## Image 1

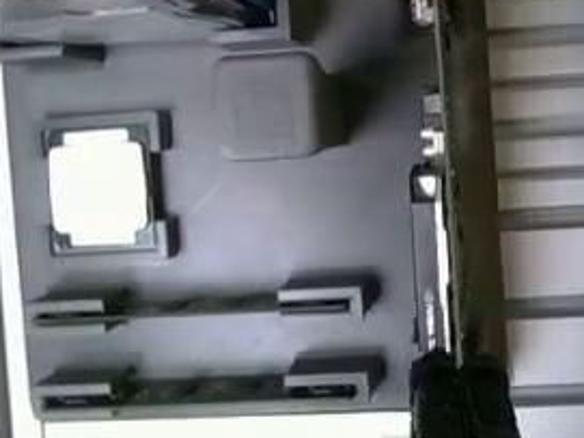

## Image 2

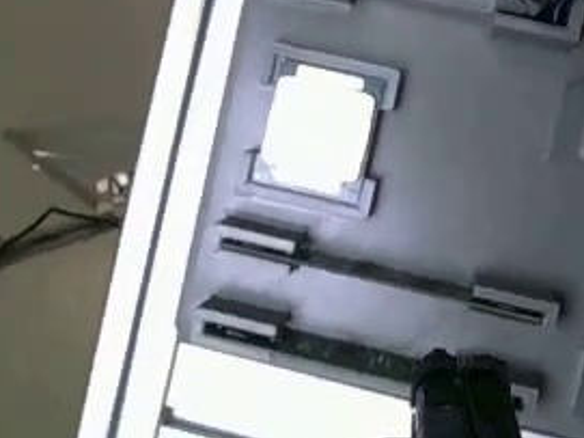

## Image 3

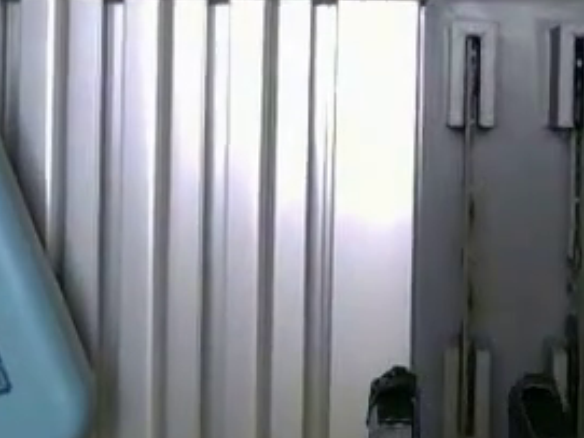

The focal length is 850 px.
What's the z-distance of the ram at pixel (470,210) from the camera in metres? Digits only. 0.297
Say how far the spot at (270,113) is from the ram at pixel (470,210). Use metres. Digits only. 0.082
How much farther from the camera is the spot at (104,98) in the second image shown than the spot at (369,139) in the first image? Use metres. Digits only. 0.931
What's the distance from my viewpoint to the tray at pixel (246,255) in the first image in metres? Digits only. 0.377
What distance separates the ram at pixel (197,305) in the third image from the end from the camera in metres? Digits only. 0.379
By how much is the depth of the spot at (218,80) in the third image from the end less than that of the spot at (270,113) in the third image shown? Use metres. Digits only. 0.082
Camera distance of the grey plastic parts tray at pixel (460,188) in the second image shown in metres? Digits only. 0.355
